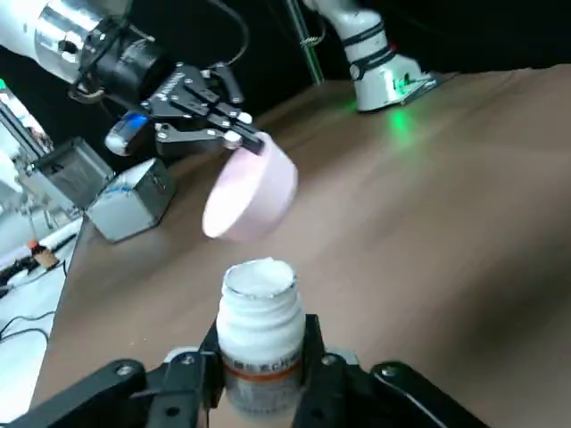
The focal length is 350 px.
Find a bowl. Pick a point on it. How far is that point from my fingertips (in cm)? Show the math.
Where the fingertips would meet: pixel (268, 331), depth ≈ 15.6 cm
Bowl: pixel (252, 191), depth ≈ 30.3 cm
Forward = object depth - fingertip depth = 30.3 - 15.6 = 14.7 cm
Right of the fingertips ≈ -2.2 cm
Down from the fingertips ≈ -7.5 cm
Total distance = √(forward² + right² + down²) = √(14.7² + (-2.2)² + (-7.5)²) = 16.6 cm
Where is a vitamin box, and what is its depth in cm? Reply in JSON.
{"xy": [260, 331], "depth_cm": 11.8}
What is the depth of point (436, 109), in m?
0.813
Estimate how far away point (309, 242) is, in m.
0.587
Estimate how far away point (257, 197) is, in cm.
30.1
